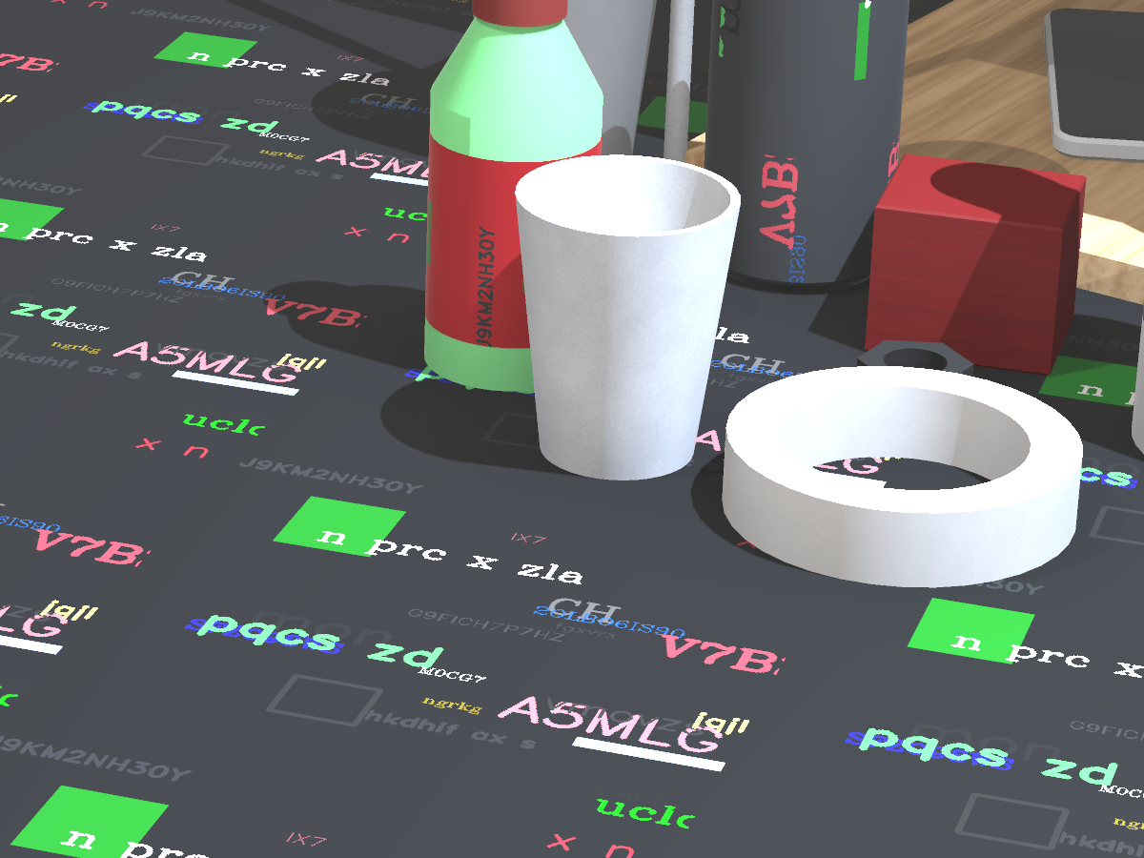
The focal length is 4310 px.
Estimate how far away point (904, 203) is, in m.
1.40
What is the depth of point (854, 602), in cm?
124.8
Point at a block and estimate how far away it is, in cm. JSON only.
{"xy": [976, 260], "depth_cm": 139.5}
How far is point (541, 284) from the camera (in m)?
1.30
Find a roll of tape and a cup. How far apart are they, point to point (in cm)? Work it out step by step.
Roll of tape: pixel (901, 520), depth ≈ 125.0 cm
Cup: pixel (623, 307), depth ≈ 128.8 cm
Difference in the image plane ≈ 10.2 cm
Depth difference = 128.8 − 125.0 = 3.8 cm
Distance = √(difference in the image plane² + depth difference²) = √(10.2² + 3.8²) = 10.9 cm
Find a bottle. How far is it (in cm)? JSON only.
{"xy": [478, 162], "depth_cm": 134.9}
